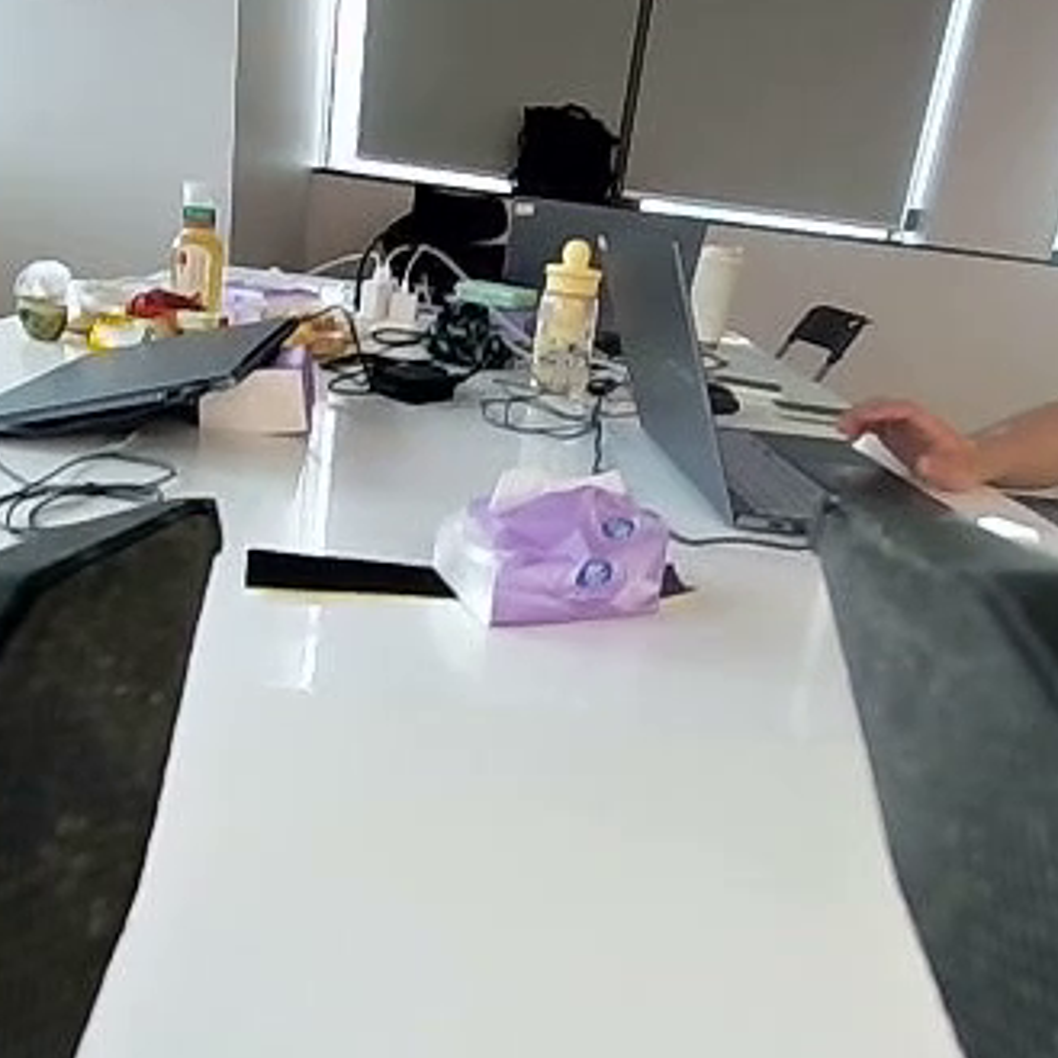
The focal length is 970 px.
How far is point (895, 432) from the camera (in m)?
1.034
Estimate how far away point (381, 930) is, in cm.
33.5
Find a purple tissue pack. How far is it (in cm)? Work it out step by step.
Position in the image: (564, 554)
Edges: (435, 548), (667, 548)
Size in pixels = 667 − 435 = 232 px
True size ≈ 14.7 cm
Distance = focal length × true size ÷ size in pixels = 970 × 14.7 ÷ 232 = 61.5 cm
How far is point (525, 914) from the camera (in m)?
0.351
